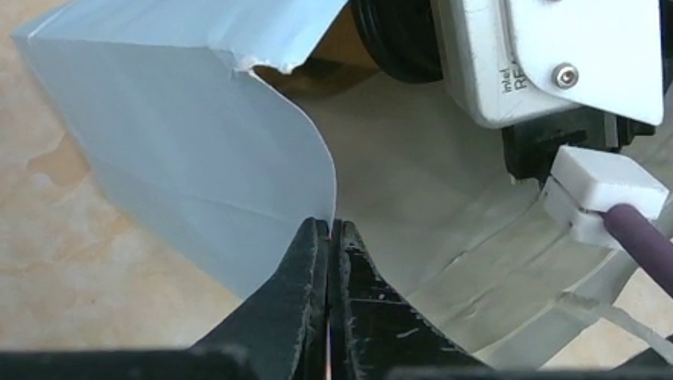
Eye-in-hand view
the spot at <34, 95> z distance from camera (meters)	0.386
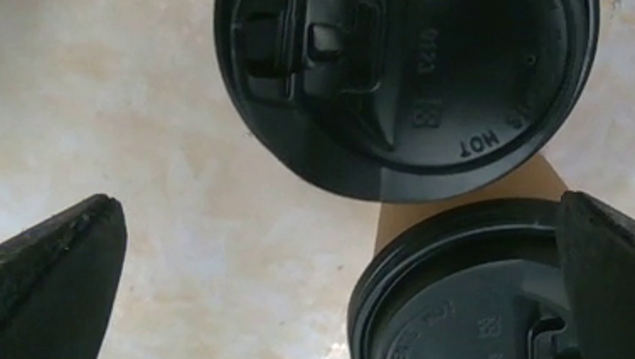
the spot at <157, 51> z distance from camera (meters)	0.269
